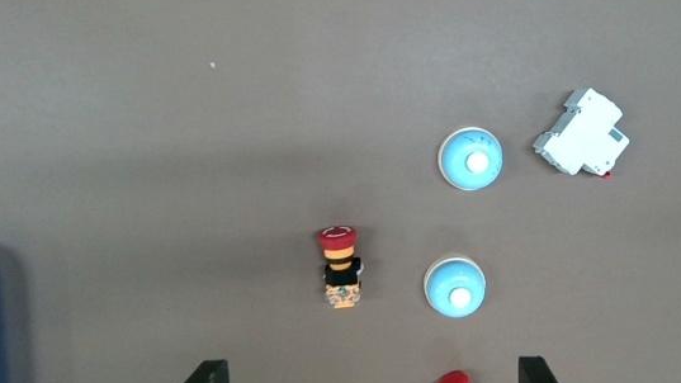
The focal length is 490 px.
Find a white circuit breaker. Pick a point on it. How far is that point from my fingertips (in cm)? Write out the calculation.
Where the fingertips would meet: at (373, 367), depth ≈ 16.4 cm
White circuit breaker: at (585, 141), depth ≈ 47.5 cm
Ahead = object depth − fingertip depth = 47.5 − 16.4 = 31.1 cm
Right of the fingertips ≈ 18.5 cm
Down from the fingertips ≈ -10.5 cm
Distance = √(ahead² + right² + down²) = √(31.1² + 18.5² + (-10.5)²) = 37.7 cm
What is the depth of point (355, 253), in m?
0.514
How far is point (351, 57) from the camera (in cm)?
48.2
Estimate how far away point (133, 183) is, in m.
0.488
